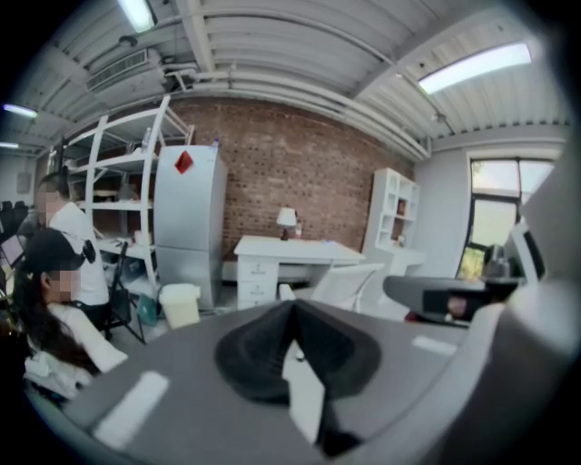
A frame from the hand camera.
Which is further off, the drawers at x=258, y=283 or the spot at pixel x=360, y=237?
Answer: spot at pixel x=360, y=237
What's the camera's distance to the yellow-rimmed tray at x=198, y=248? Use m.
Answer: can't see any yellow-rimmed tray
